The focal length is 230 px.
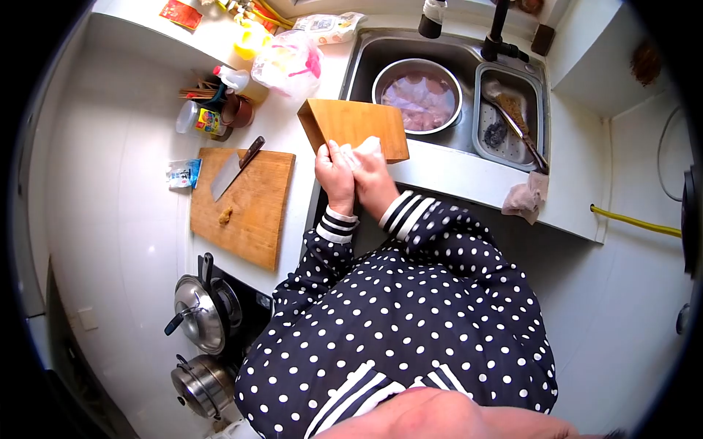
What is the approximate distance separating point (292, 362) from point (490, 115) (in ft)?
2.561

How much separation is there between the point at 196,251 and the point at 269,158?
58.8cm

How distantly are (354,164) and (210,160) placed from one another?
26.21 inches

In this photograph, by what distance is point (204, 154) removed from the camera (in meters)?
0.726

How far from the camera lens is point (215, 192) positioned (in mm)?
689

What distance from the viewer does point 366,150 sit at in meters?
0.376

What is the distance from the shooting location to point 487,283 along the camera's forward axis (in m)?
0.283

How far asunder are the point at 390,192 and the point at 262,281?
55.1 centimetres

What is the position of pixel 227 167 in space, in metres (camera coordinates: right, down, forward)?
(-0.436, -0.191, 0.658)

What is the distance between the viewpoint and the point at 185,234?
78.6 centimetres

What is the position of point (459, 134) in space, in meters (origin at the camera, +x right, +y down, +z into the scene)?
(0.371, -0.321, 0.700)

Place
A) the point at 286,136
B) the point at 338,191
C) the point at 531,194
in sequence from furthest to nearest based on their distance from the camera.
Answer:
the point at 286,136 > the point at 531,194 > the point at 338,191

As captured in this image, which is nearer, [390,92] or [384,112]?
[384,112]

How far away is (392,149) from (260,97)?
1.702 feet

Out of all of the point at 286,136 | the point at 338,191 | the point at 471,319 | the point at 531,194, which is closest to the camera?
the point at 471,319

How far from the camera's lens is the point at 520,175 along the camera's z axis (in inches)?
18.63

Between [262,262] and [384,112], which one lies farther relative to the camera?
[262,262]

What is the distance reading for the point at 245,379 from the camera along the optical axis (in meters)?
0.176

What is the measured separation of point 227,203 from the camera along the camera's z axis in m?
0.676

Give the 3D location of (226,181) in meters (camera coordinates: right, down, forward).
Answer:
(-0.442, -0.145, 0.665)

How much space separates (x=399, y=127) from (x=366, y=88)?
0.296 meters

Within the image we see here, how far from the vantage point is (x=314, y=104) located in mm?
346

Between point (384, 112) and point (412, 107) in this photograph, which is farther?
point (412, 107)
